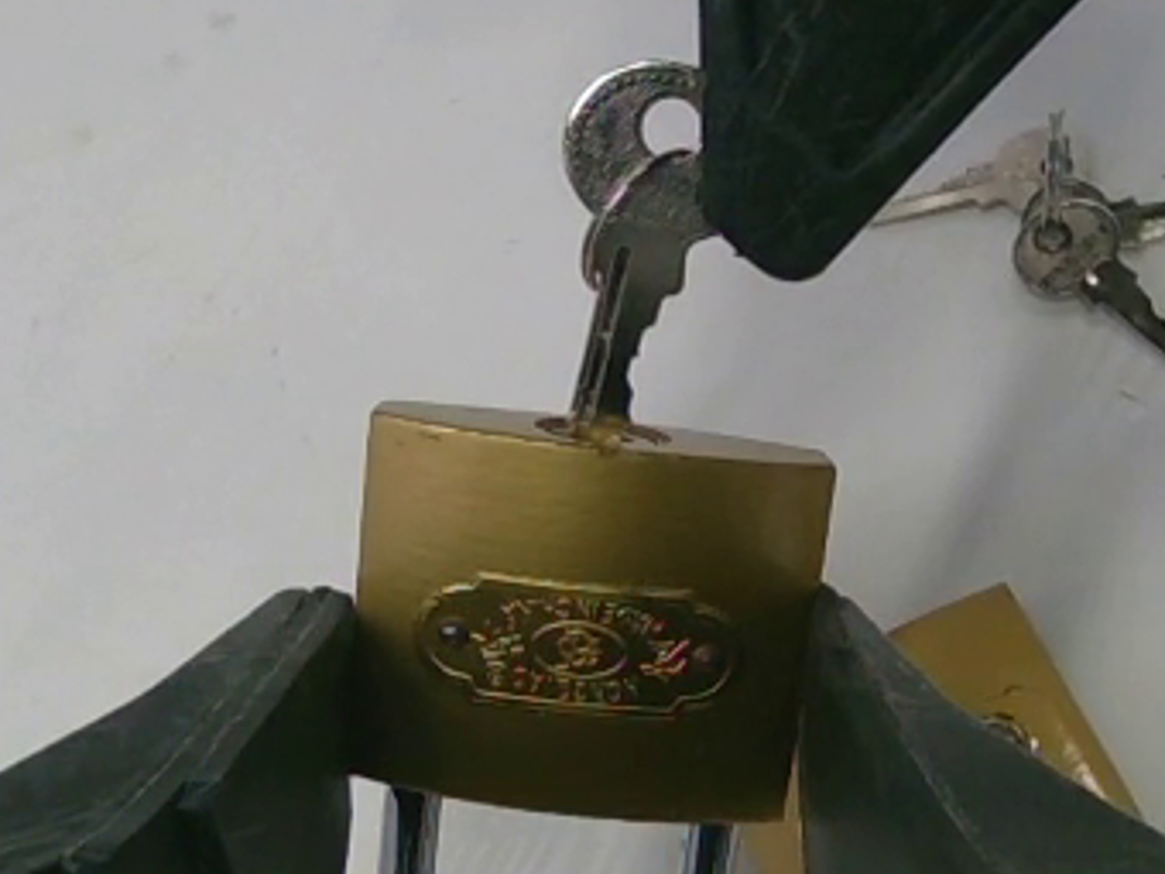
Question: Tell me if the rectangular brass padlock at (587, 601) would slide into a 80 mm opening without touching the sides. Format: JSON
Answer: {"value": true}

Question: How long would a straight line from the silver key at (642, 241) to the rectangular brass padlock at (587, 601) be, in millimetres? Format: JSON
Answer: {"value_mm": 38}

